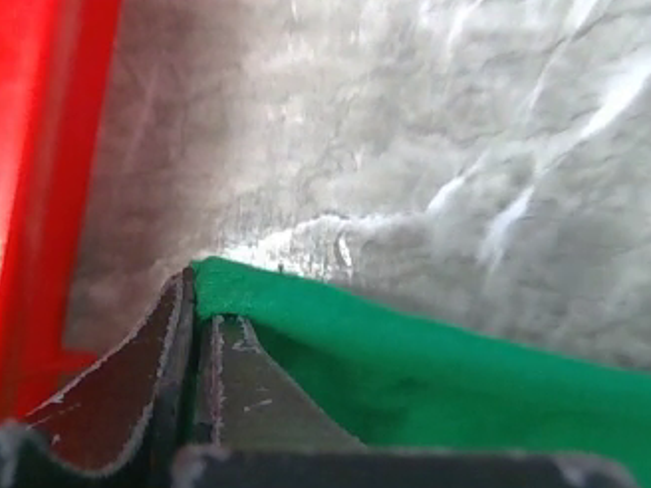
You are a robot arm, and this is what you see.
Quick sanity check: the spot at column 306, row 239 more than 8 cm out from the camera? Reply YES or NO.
YES
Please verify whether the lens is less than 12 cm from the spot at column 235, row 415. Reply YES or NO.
YES
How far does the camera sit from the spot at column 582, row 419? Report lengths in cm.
19.5 cm, roughly.
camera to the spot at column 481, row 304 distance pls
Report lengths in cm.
About 19.2 cm.
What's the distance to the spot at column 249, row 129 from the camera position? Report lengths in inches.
7.8 in or so.
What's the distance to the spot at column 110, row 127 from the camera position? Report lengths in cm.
The depth is 20.1 cm.
